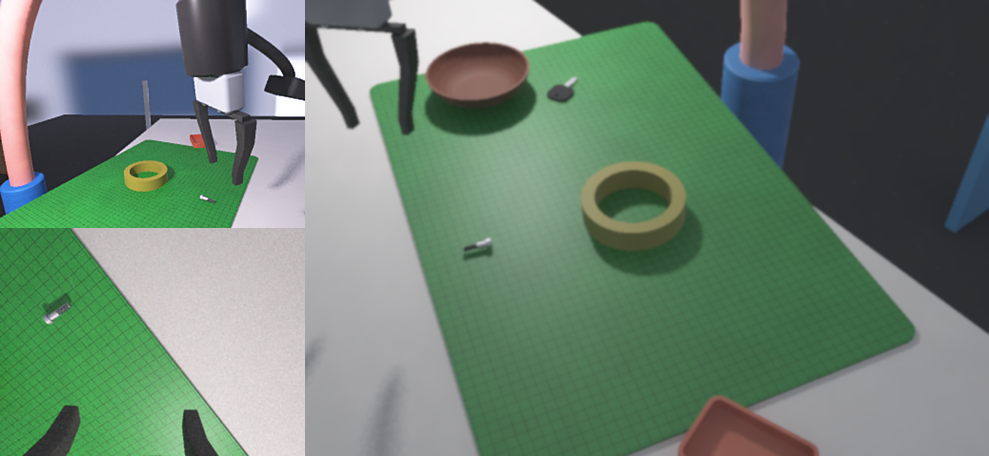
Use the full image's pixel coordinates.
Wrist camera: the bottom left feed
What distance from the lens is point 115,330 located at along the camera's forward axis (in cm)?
21.9

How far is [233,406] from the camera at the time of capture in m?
0.234

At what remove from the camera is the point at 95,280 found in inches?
8.12

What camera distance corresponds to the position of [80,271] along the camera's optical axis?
205 millimetres

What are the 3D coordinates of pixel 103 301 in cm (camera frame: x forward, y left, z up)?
(21.2, 4.2, 3.5)

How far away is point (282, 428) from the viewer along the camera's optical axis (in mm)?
236

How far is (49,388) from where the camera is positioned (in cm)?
24.8

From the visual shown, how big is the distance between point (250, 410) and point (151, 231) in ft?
0.615

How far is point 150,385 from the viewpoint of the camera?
0.767 ft

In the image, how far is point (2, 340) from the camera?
0.236 m

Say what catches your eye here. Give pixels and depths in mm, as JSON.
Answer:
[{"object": "bolt", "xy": [56, 313], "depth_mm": 212}]

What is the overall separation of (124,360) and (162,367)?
1.44 inches

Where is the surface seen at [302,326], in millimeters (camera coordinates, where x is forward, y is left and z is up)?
(201, -128, 13)
